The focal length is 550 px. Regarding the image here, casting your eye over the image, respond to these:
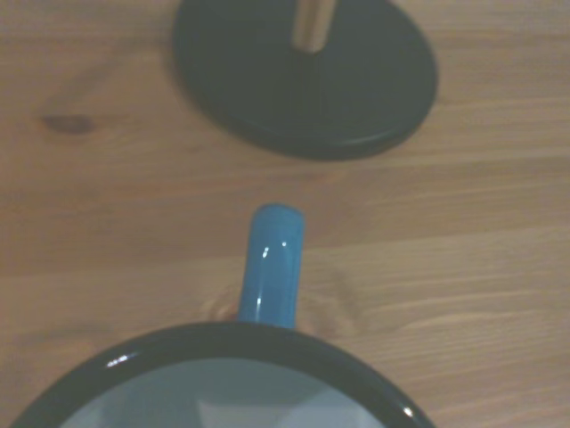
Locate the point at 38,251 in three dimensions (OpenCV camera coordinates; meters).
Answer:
(-0.108, 0.015, 0.243)

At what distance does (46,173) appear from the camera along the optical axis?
0.869 ft

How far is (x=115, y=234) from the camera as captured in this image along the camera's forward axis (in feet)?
0.83

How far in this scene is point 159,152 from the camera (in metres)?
0.28

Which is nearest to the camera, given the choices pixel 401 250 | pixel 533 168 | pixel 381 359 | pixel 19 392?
pixel 19 392

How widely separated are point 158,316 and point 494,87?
0.25 m

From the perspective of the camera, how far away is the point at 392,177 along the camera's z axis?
297mm

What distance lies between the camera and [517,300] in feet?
0.88

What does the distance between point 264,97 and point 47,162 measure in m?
0.12

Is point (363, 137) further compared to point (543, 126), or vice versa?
point (543, 126)

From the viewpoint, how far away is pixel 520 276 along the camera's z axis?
275mm

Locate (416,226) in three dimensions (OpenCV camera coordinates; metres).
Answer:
(0.068, 0.005, 0.282)

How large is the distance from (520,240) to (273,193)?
0.13 metres

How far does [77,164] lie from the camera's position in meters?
0.27

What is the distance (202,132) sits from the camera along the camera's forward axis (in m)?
0.29

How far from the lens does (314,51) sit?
317mm

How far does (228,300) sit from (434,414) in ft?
0.33

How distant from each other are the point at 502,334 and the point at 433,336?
1.34 inches

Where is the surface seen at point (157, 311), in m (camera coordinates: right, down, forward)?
(-0.054, 0.041, 0.237)

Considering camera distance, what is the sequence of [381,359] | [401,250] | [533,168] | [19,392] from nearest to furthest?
1. [19,392]
2. [381,359]
3. [401,250]
4. [533,168]

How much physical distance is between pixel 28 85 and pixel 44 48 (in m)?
0.03

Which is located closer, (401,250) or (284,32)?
(401,250)

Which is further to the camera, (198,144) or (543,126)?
(543,126)
